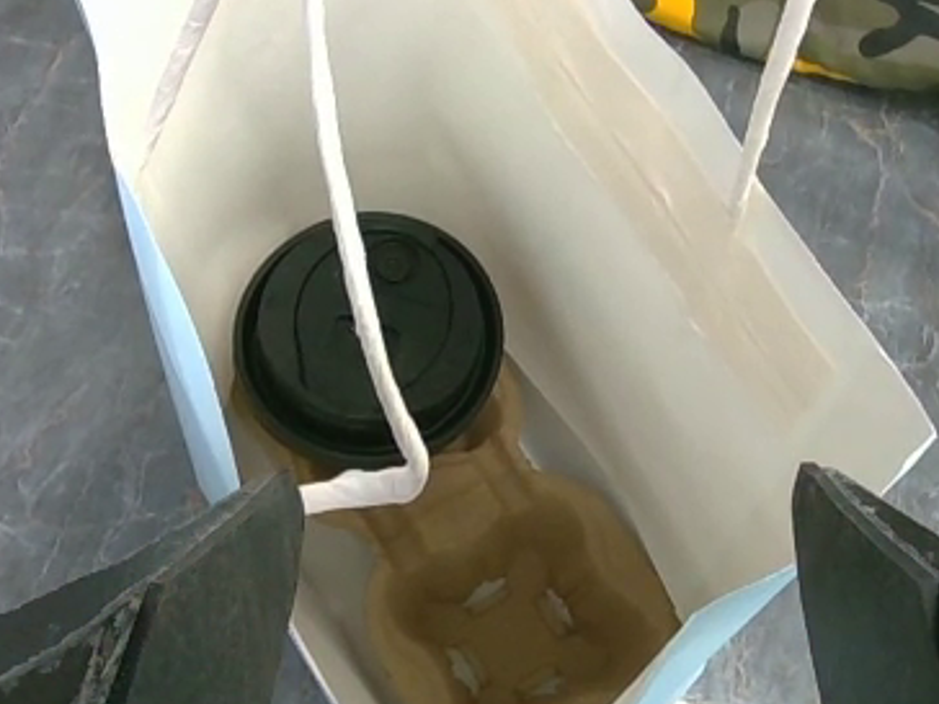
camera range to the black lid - 31.3 centimetres.
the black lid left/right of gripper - Left.
